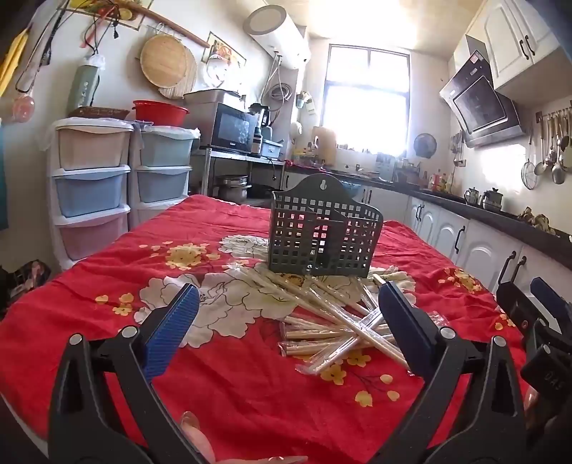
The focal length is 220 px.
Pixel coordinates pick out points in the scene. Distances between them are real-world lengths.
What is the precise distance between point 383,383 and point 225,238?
0.38m

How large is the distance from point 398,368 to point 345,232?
21.0cm

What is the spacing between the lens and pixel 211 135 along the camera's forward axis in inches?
41.38

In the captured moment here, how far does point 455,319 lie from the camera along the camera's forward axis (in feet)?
0.76

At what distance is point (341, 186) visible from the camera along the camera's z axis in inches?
14.83

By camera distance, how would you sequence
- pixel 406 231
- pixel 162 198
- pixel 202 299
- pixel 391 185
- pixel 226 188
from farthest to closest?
pixel 391 185 > pixel 226 188 > pixel 162 198 > pixel 406 231 > pixel 202 299

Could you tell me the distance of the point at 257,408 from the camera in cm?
11.6

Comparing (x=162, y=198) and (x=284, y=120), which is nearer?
(x=162, y=198)

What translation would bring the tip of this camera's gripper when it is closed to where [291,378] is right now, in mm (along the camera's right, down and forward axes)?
(5, 89, 19)

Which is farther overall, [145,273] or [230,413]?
[145,273]

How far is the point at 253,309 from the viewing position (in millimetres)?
240

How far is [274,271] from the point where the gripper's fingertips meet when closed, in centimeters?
20.2

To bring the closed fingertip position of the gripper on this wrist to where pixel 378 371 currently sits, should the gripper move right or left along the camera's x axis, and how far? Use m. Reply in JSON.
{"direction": "right", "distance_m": 0.087}

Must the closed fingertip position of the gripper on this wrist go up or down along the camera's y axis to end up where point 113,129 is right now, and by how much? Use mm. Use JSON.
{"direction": "up", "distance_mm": 380}

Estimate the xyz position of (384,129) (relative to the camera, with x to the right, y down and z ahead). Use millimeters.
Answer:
(1188, -1189, 2280)

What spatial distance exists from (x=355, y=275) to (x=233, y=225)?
1.030ft

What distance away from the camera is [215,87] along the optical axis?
1335mm

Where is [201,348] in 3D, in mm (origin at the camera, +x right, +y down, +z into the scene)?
(-74, 107, 164)

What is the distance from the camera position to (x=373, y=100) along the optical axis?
88.80 inches

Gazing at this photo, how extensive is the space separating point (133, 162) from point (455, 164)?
267.8 cm

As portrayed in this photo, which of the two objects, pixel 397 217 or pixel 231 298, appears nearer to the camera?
pixel 231 298

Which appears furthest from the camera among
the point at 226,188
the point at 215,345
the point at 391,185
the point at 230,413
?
the point at 391,185

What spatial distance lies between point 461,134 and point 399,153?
823mm

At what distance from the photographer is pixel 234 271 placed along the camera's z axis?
30.5 cm

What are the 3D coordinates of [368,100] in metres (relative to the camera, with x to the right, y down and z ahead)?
(1.027, -1.589, 2.277)

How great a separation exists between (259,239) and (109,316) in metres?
0.33

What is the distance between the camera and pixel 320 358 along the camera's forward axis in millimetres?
164
